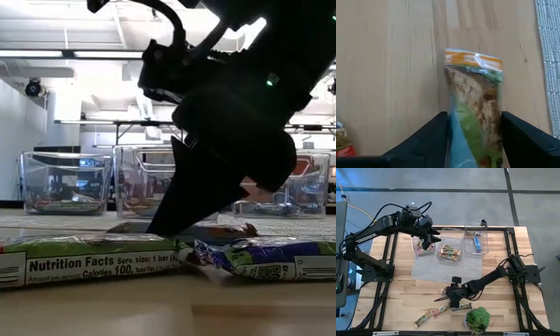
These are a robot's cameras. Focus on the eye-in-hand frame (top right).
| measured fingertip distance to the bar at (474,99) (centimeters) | 2.3 |
